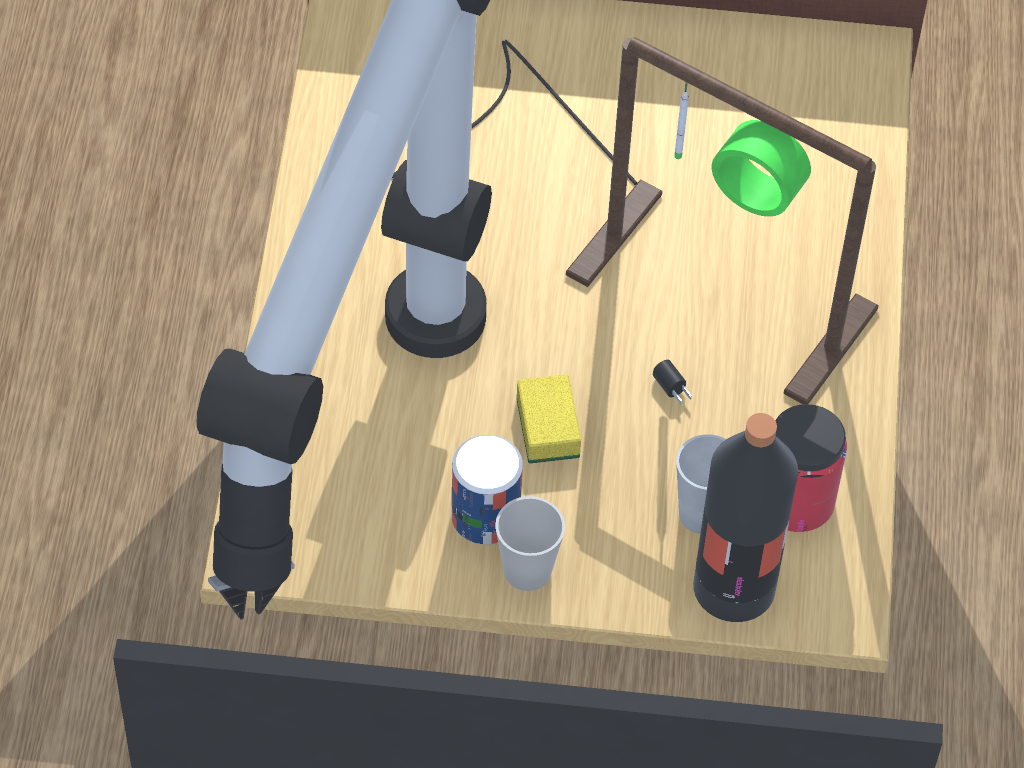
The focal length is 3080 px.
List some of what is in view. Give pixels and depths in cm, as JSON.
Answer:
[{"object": "plug", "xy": [670, 379], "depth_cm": 339.3}, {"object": "can", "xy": [483, 485], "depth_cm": 321.2}]

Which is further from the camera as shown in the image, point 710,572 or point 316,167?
point 316,167

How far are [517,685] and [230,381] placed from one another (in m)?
0.399

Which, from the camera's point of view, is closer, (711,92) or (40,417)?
(711,92)

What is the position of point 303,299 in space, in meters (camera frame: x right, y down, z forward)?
(-0.197, -0.080, 2.906)

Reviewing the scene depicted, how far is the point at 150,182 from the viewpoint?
4530 mm

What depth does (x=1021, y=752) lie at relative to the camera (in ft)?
13.254

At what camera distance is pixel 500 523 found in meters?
3.220

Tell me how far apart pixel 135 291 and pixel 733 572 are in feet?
4.925

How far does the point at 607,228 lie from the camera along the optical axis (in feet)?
11.549

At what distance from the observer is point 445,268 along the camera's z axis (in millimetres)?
3333

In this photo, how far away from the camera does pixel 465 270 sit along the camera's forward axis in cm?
337.7

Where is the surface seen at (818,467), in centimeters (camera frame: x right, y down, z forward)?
(32.0, 8.7, 321.3)

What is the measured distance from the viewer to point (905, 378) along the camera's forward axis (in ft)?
14.334

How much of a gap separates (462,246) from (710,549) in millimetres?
418

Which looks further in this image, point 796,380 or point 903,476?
point 903,476

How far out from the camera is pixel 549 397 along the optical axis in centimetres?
336.4

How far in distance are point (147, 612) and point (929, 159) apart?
4.479 ft
